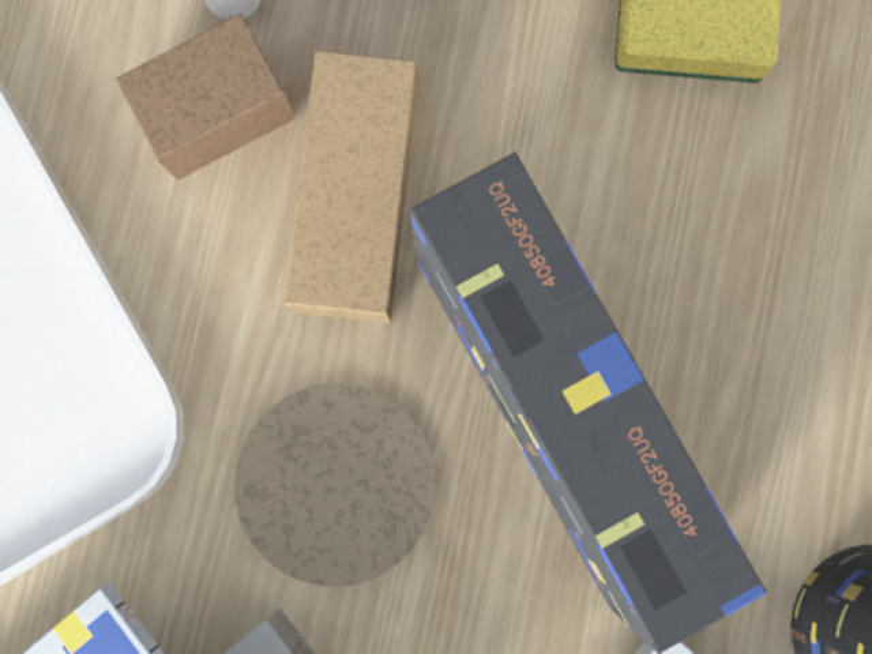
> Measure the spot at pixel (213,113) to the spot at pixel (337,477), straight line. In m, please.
0.167
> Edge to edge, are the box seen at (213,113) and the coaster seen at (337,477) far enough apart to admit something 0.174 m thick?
No.
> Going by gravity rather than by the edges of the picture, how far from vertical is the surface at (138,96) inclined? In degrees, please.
90
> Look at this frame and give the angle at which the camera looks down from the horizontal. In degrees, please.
84
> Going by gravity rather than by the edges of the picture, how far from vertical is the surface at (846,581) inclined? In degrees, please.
0
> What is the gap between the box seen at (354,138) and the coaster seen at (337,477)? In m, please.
0.030
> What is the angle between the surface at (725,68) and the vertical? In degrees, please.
0
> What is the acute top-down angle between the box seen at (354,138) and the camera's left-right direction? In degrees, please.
84
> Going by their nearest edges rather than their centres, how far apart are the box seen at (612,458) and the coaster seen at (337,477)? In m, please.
0.035
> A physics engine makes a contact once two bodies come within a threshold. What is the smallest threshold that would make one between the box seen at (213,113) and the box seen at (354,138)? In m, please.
0.010
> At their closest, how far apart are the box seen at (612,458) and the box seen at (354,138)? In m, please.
0.009
